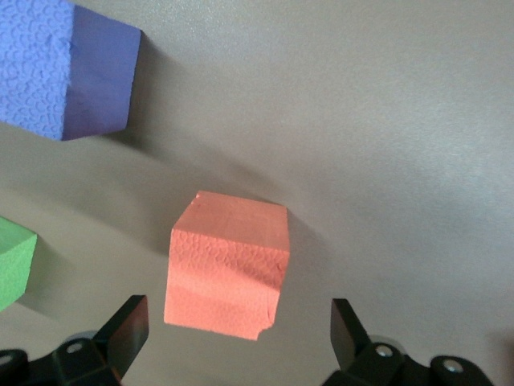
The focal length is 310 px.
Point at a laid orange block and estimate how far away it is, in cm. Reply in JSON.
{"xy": [229, 248], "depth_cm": 15.4}
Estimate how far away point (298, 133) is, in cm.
19.3
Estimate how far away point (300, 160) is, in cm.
19.9
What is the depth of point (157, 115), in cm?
19.5
